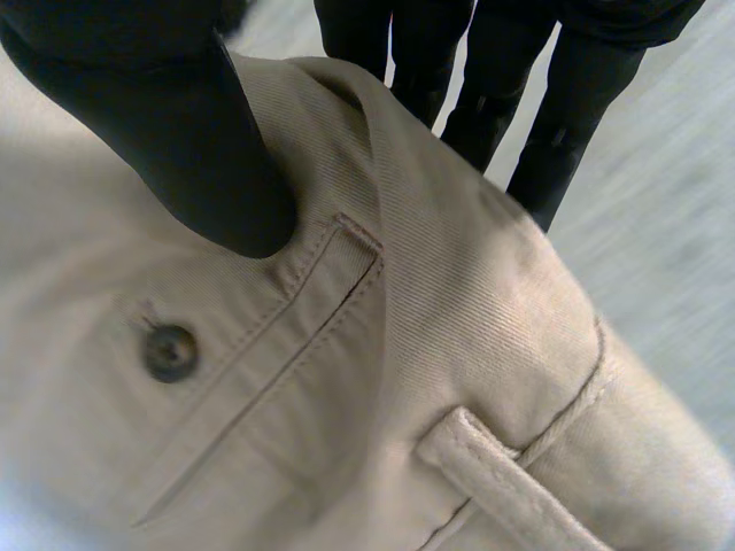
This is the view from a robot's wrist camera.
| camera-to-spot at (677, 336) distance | 489 mm |
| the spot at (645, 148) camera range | 518 mm |
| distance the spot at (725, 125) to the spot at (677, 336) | 235 mm |
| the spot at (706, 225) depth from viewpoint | 486 mm |
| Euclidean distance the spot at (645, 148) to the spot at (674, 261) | 134 mm |
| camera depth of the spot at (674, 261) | 497 mm |
